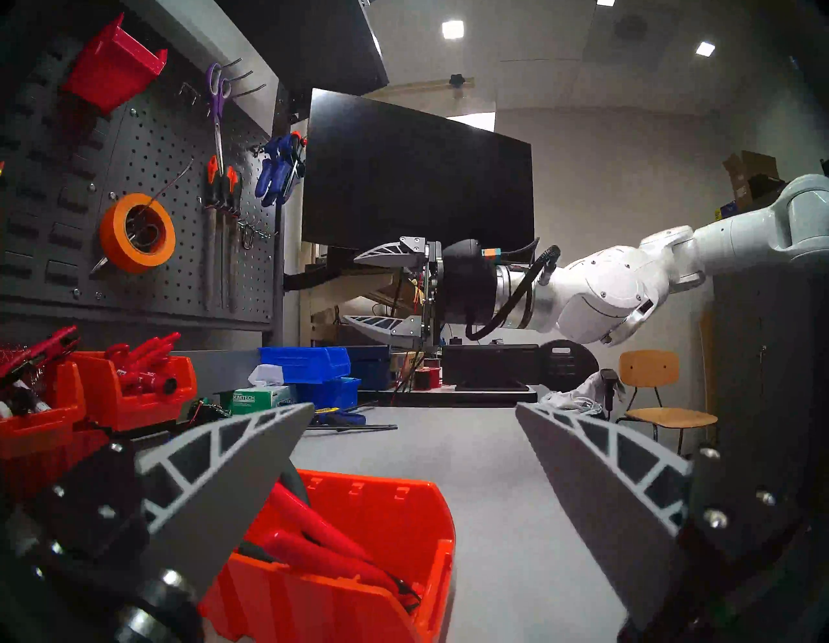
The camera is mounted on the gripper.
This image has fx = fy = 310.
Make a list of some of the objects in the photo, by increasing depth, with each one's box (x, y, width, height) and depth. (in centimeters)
red plastic bin: [199, 471, 256, 172], 19.4 cm
orange tape roll: [99, 193, 77, 81], 35.8 cm
purple scissors: [206, 58, 35, 118], 47.4 cm
green cardboard box: [220, 385, 74, 30], 60.7 cm
blue clamp: [255, 132, 52, 75], 66.3 cm
blue plastic bin: [259, 347, 92, 37], 67.4 cm
black monitor: [302, 89, 233, 162], 68.9 cm
blue plastic bin: [295, 377, 65, 32], 71.2 cm
black monitor: [441, 345, 99, 46], 99.6 cm
wooden chair: [616, 350, 102, 105], 181.4 cm

